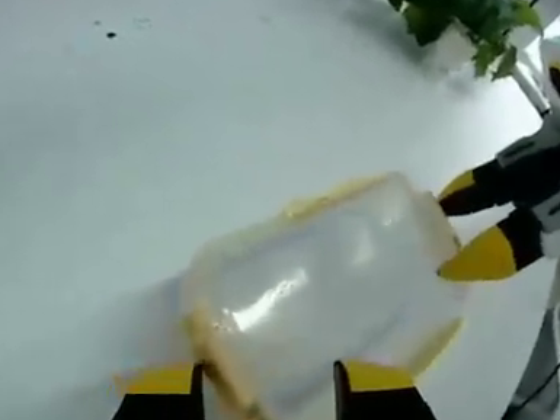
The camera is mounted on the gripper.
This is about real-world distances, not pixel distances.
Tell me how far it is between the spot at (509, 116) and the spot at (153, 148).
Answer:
96.0 cm
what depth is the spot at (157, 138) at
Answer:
22.0 cm
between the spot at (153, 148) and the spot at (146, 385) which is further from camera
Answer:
The spot at (153, 148)
